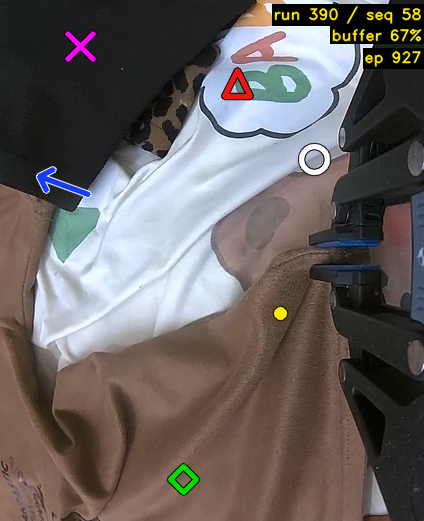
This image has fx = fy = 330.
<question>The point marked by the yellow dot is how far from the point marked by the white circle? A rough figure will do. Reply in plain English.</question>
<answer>About 97 mm apart.</answer>
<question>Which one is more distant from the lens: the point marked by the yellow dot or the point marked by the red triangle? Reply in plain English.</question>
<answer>The point marked by the red triangle sits farther back.</answer>
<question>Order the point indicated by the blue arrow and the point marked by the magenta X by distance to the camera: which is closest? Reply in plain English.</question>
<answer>The point marked by the magenta X sits closer.</answer>
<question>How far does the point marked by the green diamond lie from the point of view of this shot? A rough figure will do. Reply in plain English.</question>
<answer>It's roughly 211 mm from the lens.</answer>
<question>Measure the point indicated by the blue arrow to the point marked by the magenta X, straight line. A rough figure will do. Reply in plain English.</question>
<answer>97 mm</answer>
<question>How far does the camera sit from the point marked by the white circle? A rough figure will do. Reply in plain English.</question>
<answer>I'd say 192 mm.</answer>
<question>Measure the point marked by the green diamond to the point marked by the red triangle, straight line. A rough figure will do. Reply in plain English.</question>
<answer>About 287 mm, straight-line.</answer>
